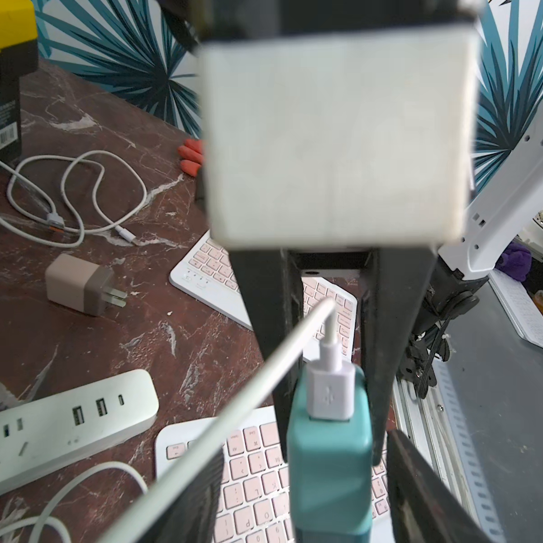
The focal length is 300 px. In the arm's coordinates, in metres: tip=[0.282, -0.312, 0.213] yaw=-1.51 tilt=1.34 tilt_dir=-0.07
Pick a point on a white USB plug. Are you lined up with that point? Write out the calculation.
White USB plug: pixel (328, 372)
Where the gripper would land if lowered straight down: (302, 442)
Gap right in the picture ≈ -0.002 m
Gap up in the picture ≈ 0.010 m
Picture right, in the arm's axes = (cos(yaw), sin(yaw)) = (cos(-1.51), sin(-1.51)) = (0.061, -0.998)
Picture up, in the arm's axes = (-sin(yaw), cos(yaw)) = (0.998, 0.061)
Move = gap right × picture right + gap up × picture up = -0.002 × (0.061, -0.998) + 0.010 × (0.998, 0.061) = (0.010, 0.003) m
New position = tip + move = (0.282, -0.312) + (0.010, 0.003) = (0.292, -0.309) m
Length of the move = √(0.010² + 0.003²) = 0.010 m
Lined up (within 0.02 m)? 0.010 < 0.02, so yes
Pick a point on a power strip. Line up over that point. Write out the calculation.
Power strip: pixel (93, 415)
Where the gripper would land if lowered straight down: (302, 442)
Gap right in the picture ≈ -0.081 m
Gap up in the picture ≈ 0.060 m
Picture right, in the arm's axes = (cos(yaw), sin(yaw)) = (cos(-1.51), sin(-1.51)) = (0.061, -0.998)
Picture up, in the arm's axes = (-sin(yaw), cos(yaw)) = (0.998, 0.061)
Move = gap right × picture right + gap up × picture up = -0.081 × (0.061, -0.998) + 0.060 × (0.998, 0.061) = (0.055, 0.084) m
New position = tip + move = (0.282, -0.312) + (0.055, 0.084) = (0.337, -0.228) m
Length of the move = √(0.055² + 0.084²) = 0.100 m
Already lined up (within 0.02 m)? 0.100 ≥ 0.02, so no
